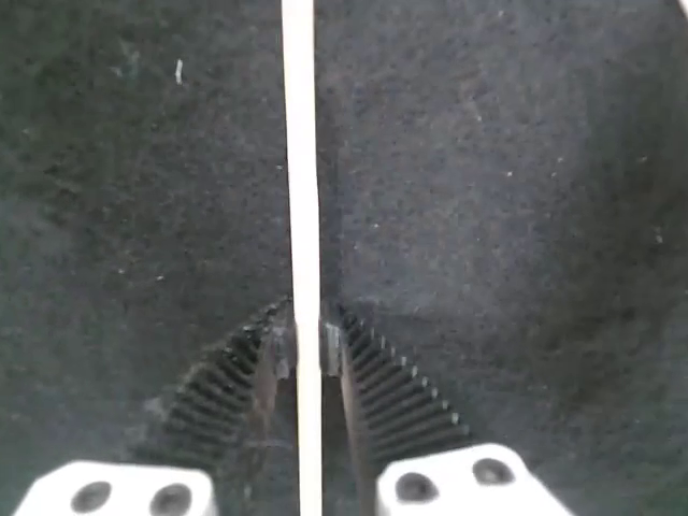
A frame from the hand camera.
I'm trying to figure out if the point at 168,171 or the point at 535,449 is closer to the camera. Which? Tell me briefly.
The point at 168,171.
I'm trying to figure out if the point at 625,349 or the point at 404,74 is closer to the camera. Which? Tell me briefly.
The point at 404,74.
I'm trying to figure out if the point at 397,191 or the point at 483,479 is closer to the camera. Which? Tell me briefly.
The point at 483,479.
Estimate the distance that separates the point at 168,171 and the point at 642,333. Answer in meters. Tell me briefly.
Looks like 0.122 m.
I want to know how far the point at 642,333 is from the camera. Answer in meters. Answer in a sentence.
It's about 0.124 m away.
How far is the point at 625,349 from the point at 397,191, in meters? Tell me briefly.
Roughly 0.074 m in a straight line.
Next, the distance between the point at 483,479 and the point at 535,449. Answer in meters. Tell me briefly.
Straight line: 0.072 m.
